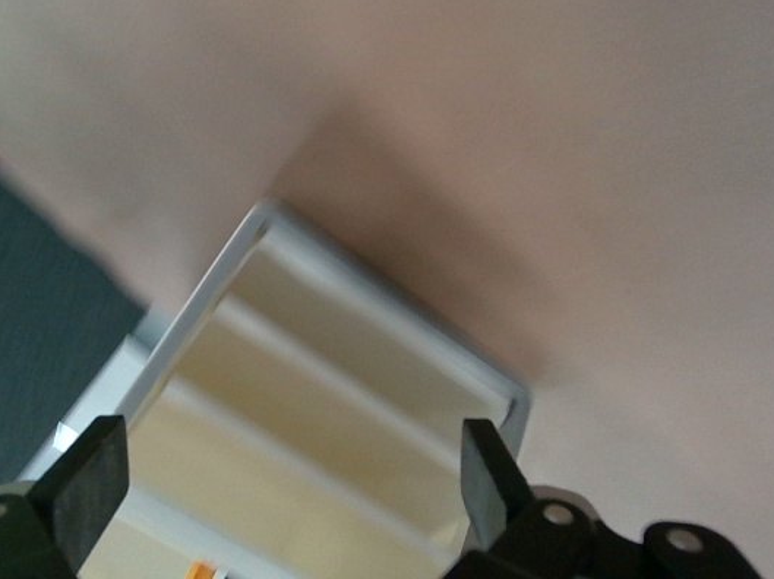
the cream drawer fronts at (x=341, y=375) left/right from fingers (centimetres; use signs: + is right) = +1.9
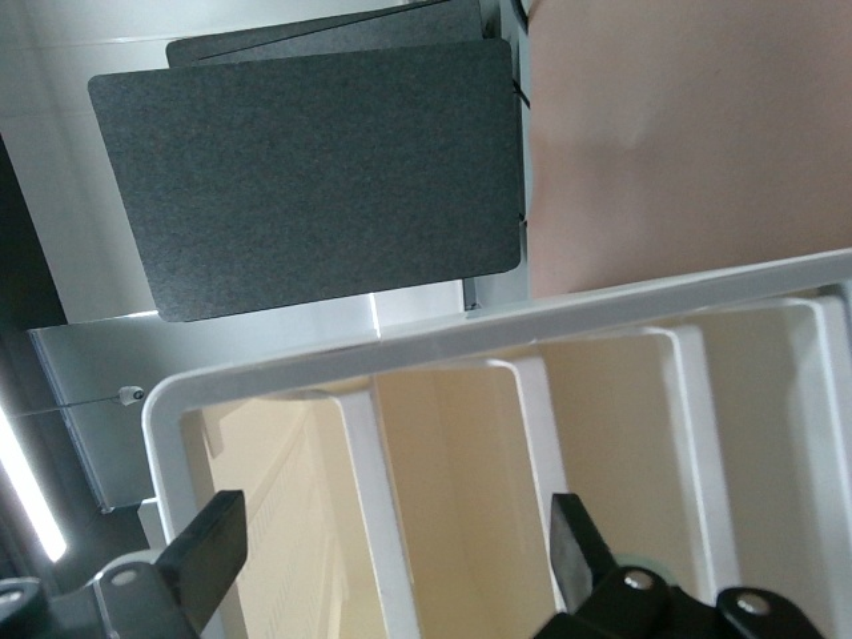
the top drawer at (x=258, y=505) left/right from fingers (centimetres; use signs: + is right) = -7.2
